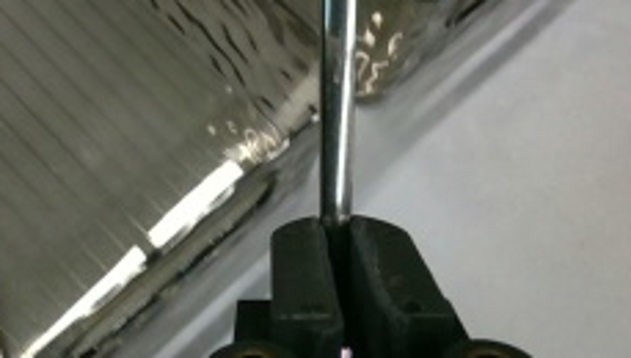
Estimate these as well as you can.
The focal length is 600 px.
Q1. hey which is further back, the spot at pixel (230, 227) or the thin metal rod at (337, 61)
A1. spot at pixel (230, 227)

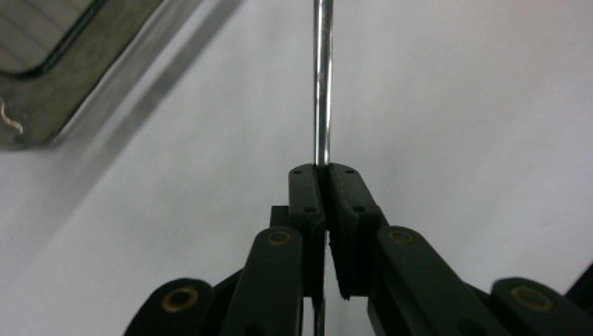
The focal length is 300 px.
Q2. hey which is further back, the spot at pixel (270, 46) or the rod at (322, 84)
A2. spot at pixel (270, 46)

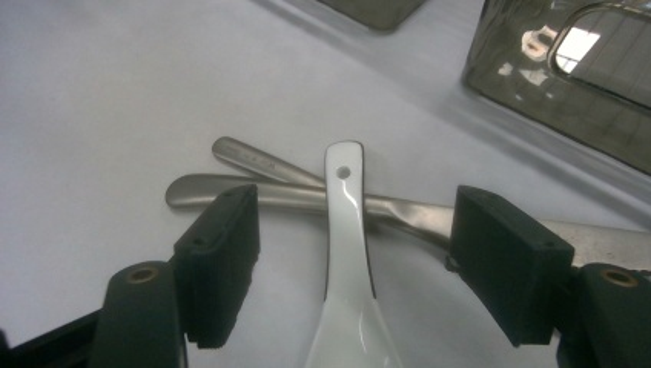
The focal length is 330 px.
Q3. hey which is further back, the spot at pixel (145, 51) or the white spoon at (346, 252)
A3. spot at pixel (145, 51)

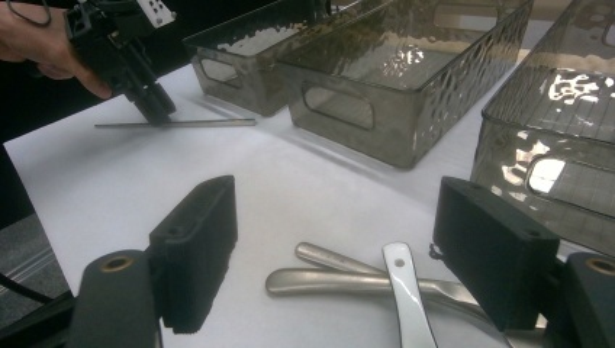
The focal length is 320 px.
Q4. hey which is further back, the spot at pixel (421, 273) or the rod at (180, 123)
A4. rod at (180, 123)

